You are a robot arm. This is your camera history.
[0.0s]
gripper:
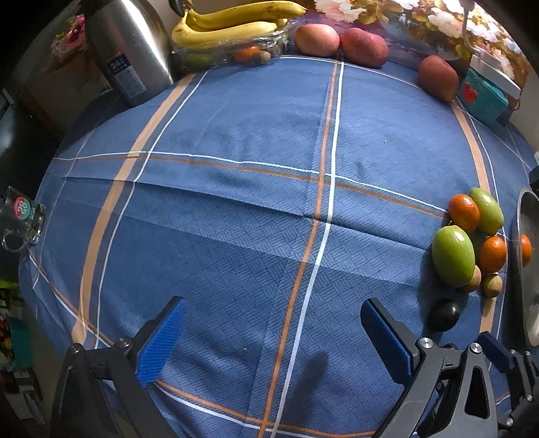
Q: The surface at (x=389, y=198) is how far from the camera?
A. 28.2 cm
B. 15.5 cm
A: B
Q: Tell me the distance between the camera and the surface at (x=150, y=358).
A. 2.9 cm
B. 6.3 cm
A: B
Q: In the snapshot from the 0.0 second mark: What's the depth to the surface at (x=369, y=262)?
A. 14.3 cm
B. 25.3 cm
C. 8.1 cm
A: A
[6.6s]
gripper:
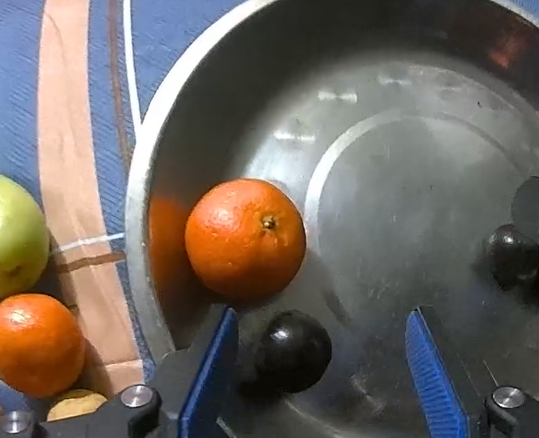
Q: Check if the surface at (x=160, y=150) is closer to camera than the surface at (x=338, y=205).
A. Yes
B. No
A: A
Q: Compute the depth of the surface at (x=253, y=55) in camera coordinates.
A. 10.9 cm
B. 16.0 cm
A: B
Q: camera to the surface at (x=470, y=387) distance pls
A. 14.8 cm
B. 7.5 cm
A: B
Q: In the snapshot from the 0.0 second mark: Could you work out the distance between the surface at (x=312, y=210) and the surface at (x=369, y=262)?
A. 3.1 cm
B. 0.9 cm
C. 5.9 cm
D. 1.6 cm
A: C
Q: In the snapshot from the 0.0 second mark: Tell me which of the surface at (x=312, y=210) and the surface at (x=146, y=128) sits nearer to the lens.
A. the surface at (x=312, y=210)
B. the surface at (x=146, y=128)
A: A
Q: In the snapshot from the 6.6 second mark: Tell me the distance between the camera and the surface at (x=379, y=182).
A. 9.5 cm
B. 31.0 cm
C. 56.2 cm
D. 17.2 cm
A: D
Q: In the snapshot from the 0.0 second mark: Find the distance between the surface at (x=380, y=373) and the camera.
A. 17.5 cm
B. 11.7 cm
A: B
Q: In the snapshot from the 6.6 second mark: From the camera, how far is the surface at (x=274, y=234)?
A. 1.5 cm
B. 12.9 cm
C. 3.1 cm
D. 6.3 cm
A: B
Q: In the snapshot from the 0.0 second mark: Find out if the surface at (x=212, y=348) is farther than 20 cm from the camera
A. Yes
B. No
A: B
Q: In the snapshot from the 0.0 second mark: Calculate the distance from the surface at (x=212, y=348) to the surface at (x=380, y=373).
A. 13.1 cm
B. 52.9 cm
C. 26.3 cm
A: A
